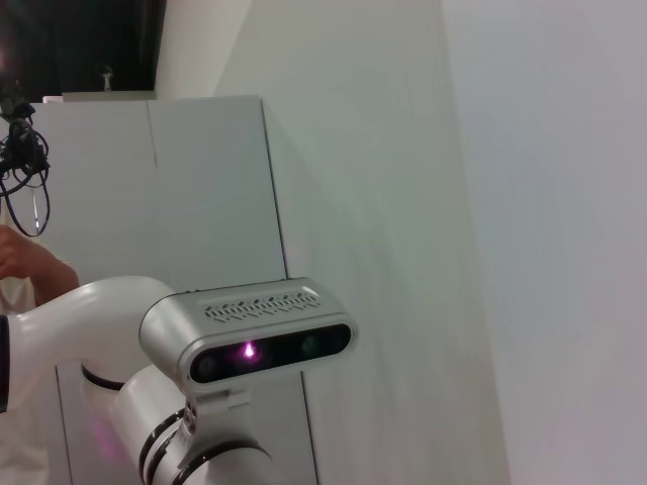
How far is pixel x=308, y=169 from me, looking through this camera?
1: 7.3 feet
2: 5.0 feet
Answer: 2
Is pixel x=423, y=25 further away from the camera than pixel x=82, y=167?
1: No
2: Yes
Answer: 1
How far from pixel x=308, y=169 is pixel x=70, y=23?
1: 6.6 feet
2: 3.8 feet
Answer: 1
how about pixel x=177, y=169, is it farther than 7 feet from the camera
1: No
2: Yes
Answer: 1
What's the straight distance from pixel x=177, y=169 over to pixel x=82, y=167?
1: 1.3 feet
2: 0.8 feet
Answer: 2
I need the actual distance from pixel x=604, y=148 to pixel x=423, y=25, not the on-screen one.
1: 1.1 feet
2: 3.4 feet
3: 2.0 feet
4: 6.0 feet
Answer: 3
